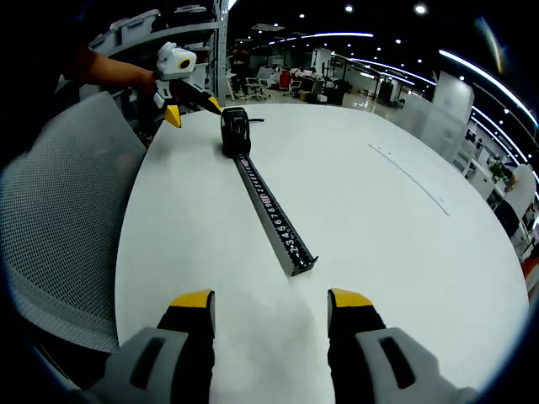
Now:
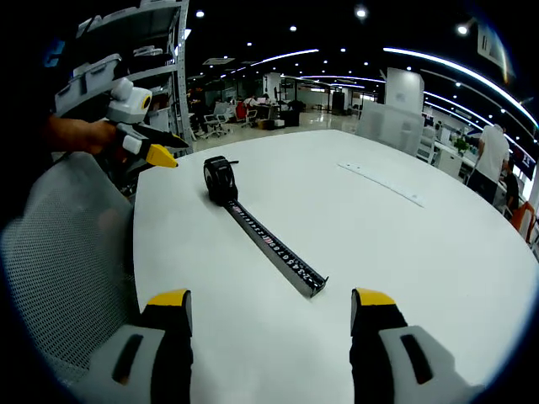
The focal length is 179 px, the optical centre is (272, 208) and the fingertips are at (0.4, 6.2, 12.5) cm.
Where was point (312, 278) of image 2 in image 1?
[299, 254]
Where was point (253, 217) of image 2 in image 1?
[259, 173]
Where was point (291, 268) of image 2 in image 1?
[280, 236]
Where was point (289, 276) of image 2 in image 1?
[274, 244]
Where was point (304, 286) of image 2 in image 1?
[287, 260]
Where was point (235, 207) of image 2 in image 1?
[243, 161]
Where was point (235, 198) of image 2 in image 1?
[247, 152]
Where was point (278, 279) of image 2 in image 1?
[264, 244]
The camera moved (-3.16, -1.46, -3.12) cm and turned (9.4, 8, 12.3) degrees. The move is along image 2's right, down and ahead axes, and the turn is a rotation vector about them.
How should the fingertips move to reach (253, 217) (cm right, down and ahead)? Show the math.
In image 1: (259, 173)
Lens distortion: small
Corrected for the turn = (259, 173) rotated by (-9.4, -8, -12.3) degrees = (230, 208)
Shift in x = 230 - 253 = -23 px
Pixels from centre = 230 - 272 = -42 px
Depth = (focal length * move right - pixels from centre * move ahead) / shift = (179 * (-3.16) - (-42) * (-3.12)) / (-23) = (-565.64 - 131.04) / (-23) = -696.68 / (-23) = 30.3 cm
Right of the camera = (x - centre x) * depth / focal length = (253 - 272) * 30.3 / 179 = -3.2 cm
Down from the camera = (y - centre y) * depth / focal length = (217 - 208) * 30.3 / 179 = 1.5 cm
Offset = (right, down, depth) - fingertips = (-3.2, 1.5, 30.3) - (0.4, 6.2, 12.5) = (-3.6, -4.7, 17.8) cm
Would closing now pinch that exact spot? no
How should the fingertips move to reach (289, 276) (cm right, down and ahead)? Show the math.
In image 1: (274, 244)
Lens distortion: small
Corrected for the turn = (274, 244) rotated by (-9.4, -8, -12.3) degrees = (260, 277)
Shift in x = 260 - 289 = -29 px
Pixels from centre = 260 - 272 = -12 px
Depth = (focal length * move right - pixels from centre * move ahead) / shift = (179 * (-3.16) - (-12) * (-3.12)) / (-29) = (-565.64 - 37.44) / (-29) = -603.08 / (-29) = 20.8 cm
Right of the camera: about 2.0 cm
Down from the camera: about 8.4 cm
Offset = (right, down, depth) - fingertips = (2.0, 8.4, 20.8) - (0.4, 6.2, 12.5) = (1.6, 2.2, 8.3) cm
Would closing now pinch that exact spot? no
